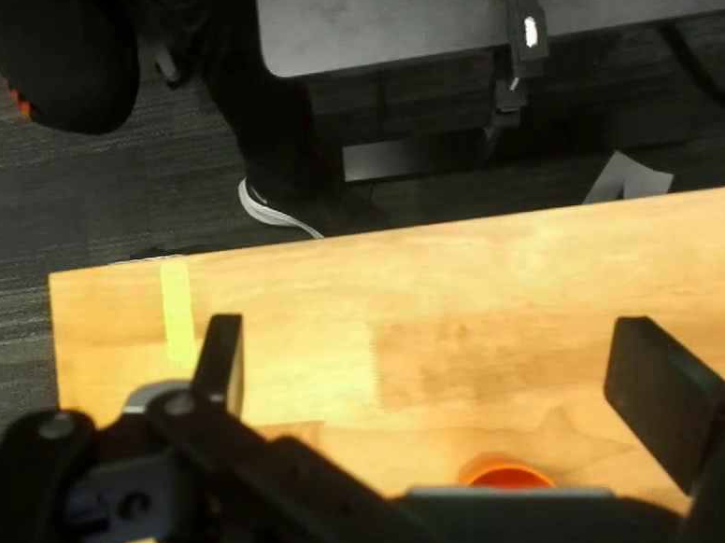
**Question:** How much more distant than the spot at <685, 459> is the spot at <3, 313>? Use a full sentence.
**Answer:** Relative to the spot at <685, 459>, the spot at <3, 313> is further back by 1245 mm.

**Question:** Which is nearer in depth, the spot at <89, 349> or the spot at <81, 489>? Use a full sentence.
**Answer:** The nearer to the camera, of the spot at <89, 349> and the spot at <81, 489>, is the spot at <81, 489>.

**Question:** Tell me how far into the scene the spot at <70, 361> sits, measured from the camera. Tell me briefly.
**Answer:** The scene depth at the spot at <70, 361> is 585 mm.

